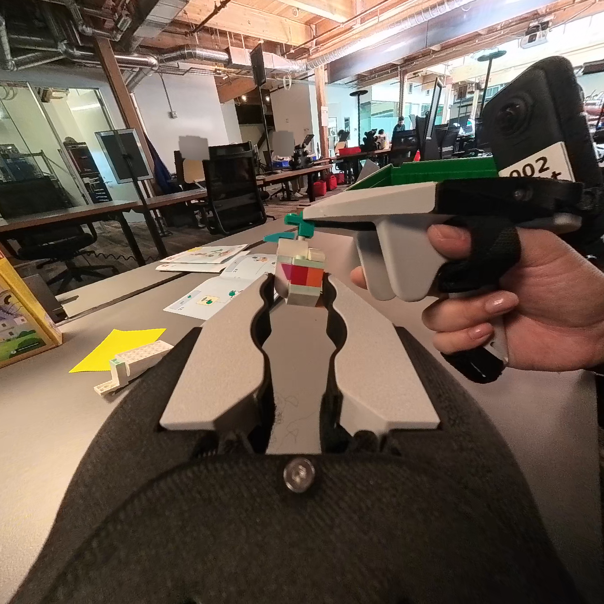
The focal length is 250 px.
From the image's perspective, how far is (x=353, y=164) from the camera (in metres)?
4.486

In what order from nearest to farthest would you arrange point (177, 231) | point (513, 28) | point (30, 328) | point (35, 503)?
point (35, 503) → point (30, 328) → point (177, 231) → point (513, 28)

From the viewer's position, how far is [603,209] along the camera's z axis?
0.477 feet

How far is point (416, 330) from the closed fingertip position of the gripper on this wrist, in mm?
182

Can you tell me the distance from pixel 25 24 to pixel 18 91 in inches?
40.33

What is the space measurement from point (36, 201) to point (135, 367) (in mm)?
3194

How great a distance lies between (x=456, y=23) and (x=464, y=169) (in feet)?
21.853

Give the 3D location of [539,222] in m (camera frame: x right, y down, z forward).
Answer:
(0.120, -0.040, 0.128)

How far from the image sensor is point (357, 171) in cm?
452.9

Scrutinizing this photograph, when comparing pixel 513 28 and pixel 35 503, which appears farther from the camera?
pixel 513 28

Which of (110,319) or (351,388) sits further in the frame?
(110,319)

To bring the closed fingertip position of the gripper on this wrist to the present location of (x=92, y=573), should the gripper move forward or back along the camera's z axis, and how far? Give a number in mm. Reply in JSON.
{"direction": "back", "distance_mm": 113}

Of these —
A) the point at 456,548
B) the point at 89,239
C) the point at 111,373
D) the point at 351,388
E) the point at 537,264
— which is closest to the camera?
the point at 456,548

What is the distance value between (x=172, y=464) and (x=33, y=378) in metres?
0.372

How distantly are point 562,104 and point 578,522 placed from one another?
0.744ft

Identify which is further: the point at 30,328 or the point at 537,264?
the point at 30,328

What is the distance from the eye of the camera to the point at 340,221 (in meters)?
0.149

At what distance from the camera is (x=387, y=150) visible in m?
4.043

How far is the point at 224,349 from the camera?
84 mm

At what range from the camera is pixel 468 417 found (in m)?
0.065

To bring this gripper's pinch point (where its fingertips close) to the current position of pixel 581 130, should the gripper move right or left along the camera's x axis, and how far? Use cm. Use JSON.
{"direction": "right", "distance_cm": 16.2}

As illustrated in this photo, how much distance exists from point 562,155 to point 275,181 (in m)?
3.098

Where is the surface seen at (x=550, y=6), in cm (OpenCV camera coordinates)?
(426.2, -505.3, 433.7)

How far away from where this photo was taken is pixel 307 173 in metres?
3.161

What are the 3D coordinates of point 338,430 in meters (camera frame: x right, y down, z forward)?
(0.028, 0.096, 0.189)

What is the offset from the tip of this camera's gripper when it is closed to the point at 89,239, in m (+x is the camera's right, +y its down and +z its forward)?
(-1.978, -0.566, 2.207)

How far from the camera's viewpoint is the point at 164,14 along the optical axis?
10.520ft
